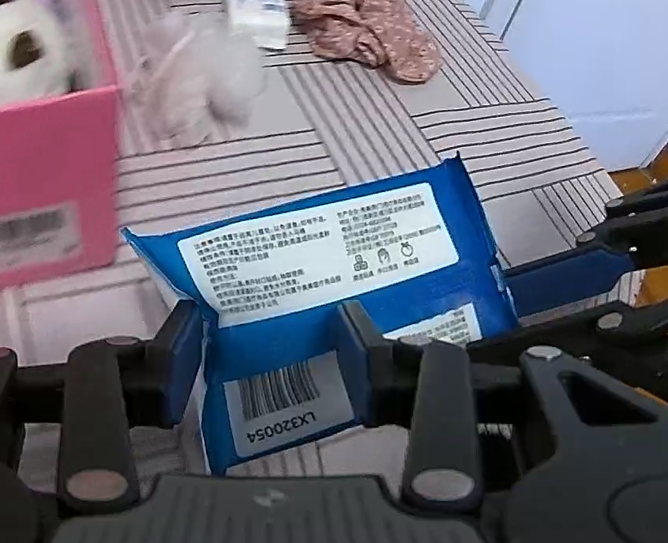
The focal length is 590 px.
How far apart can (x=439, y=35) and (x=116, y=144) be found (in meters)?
0.33

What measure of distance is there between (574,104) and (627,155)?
42.3 cm

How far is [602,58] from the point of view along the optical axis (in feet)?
3.29

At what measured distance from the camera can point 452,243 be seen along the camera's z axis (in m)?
0.20

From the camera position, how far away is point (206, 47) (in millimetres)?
310

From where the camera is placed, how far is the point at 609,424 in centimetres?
8.6

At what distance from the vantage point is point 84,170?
194mm

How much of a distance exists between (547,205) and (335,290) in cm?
24.0

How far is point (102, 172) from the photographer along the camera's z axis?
0.20m

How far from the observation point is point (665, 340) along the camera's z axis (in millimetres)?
134

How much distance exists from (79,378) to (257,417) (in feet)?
0.27

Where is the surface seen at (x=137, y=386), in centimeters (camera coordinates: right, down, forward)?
(-3.5, 2.2, 10.2)

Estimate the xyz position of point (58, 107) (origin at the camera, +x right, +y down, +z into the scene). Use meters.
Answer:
(-0.085, -0.049, 0.163)

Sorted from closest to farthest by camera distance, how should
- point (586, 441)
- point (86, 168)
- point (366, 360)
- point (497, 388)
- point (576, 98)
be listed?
point (586, 441) < point (497, 388) < point (366, 360) < point (86, 168) < point (576, 98)

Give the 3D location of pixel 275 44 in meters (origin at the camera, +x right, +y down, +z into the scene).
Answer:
(-0.037, -0.150, 0.371)

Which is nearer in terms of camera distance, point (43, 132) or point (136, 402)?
point (136, 402)

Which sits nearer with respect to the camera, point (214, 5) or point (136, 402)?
point (136, 402)

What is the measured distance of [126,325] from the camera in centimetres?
24.7

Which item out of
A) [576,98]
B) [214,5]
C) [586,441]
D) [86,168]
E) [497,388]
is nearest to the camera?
[586,441]

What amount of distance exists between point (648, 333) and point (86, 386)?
0.13 meters

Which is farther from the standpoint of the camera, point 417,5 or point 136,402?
point 417,5

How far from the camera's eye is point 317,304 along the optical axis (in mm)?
176

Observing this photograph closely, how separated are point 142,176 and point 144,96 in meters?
0.06
